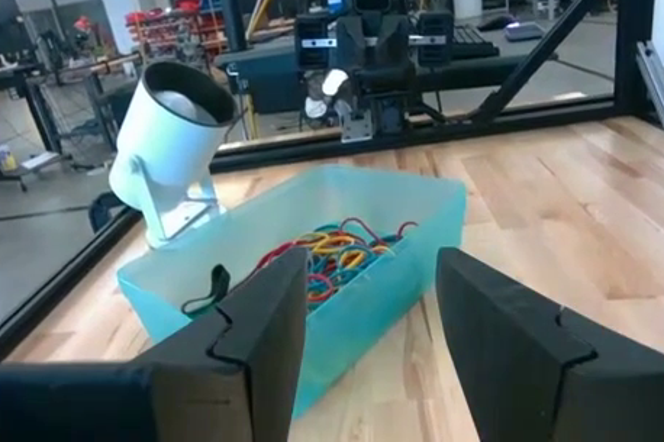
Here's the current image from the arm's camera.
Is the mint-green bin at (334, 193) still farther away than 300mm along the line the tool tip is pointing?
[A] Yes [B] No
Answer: A
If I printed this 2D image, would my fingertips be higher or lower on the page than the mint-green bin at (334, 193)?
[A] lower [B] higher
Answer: A
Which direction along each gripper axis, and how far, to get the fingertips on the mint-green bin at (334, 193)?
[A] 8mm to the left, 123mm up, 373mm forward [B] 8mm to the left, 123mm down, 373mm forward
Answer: B
